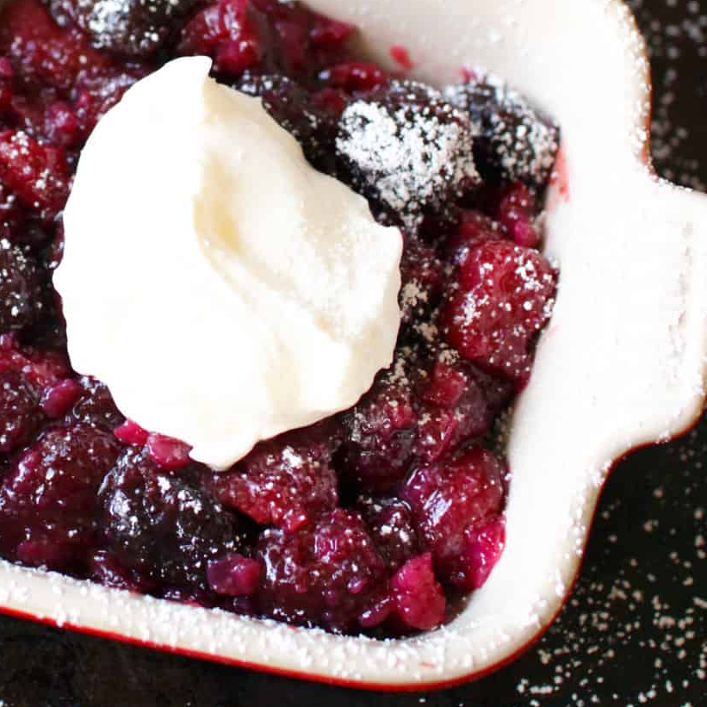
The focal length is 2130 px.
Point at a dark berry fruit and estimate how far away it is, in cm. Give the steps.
Location: (406, 151)
Edge pixels: (350, 103), (458, 198)
Apparent span = sqrt((458 - 350)**2 + (198 - 103)**2) = 144 px
True span ~ 2.4 cm
Depth = focal length * true span / apparent span = 2130 * 2.4 / 144 = 35.5 cm
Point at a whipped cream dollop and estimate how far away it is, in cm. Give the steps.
Location: (220, 269)
Edge pixels: (127, 92), (304, 424)
Apparent span = sqrt((304 - 127)**2 + (424 - 92)**2) = 376 px
True span ~ 5.9 cm
Depth = focal length * true span / apparent span = 2130 * 5.9 / 376 = 33.4 cm
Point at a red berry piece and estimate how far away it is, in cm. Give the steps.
Location: (499, 306)
Edge pixels: (493, 371), (505, 240)
Apparent span = sqrt((505 - 493)**2 + (371 - 240)**2) = 132 px
True span ~ 2.2 cm
Depth = focal length * true span / apparent span = 2130 * 2.2 / 132 = 35.5 cm
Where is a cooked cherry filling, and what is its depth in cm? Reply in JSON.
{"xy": [61, 436], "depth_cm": 33.6}
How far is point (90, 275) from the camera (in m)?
0.33
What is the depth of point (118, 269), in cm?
33.2
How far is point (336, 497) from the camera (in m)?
0.33
